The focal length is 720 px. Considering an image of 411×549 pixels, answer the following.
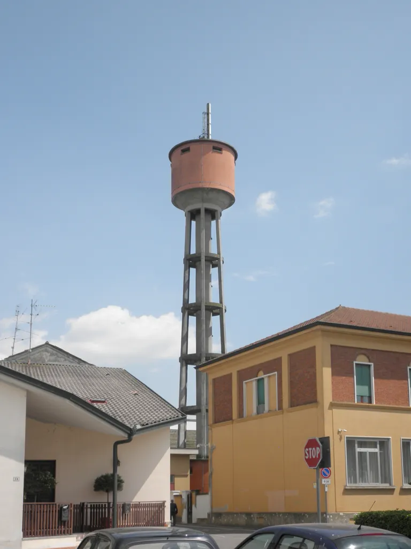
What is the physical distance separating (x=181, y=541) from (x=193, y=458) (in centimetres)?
3990

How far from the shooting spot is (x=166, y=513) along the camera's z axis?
20.1m

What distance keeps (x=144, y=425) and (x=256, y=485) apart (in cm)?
1514

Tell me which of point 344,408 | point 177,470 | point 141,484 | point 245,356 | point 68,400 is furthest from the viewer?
point 177,470

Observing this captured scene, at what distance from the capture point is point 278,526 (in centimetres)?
927

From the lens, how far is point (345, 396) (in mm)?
29562

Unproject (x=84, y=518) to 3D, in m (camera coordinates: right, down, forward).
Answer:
(-3.25, 6.57, 19.42)

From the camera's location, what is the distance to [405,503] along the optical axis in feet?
97.3

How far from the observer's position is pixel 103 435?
21.1m

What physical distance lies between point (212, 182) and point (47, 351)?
58.2ft

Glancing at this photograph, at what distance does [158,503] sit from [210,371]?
18.8 metres

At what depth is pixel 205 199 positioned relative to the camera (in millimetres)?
49438

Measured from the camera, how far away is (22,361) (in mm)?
37031

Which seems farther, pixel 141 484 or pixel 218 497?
pixel 218 497

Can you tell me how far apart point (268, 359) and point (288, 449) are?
4.41 metres

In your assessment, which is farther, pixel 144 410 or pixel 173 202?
pixel 173 202

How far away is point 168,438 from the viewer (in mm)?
21359

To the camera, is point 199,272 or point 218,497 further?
point 199,272

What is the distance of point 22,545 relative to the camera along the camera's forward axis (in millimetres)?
17062

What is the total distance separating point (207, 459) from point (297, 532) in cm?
3773

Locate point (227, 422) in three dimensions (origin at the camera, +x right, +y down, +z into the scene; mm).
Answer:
(1096, 7481, 36438)

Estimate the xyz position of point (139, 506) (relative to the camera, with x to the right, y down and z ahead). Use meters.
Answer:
(-1.79, 6.34, 19.70)

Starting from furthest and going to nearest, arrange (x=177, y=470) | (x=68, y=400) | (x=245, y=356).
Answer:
1. (x=177, y=470)
2. (x=245, y=356)
3. (x=68, y=400)
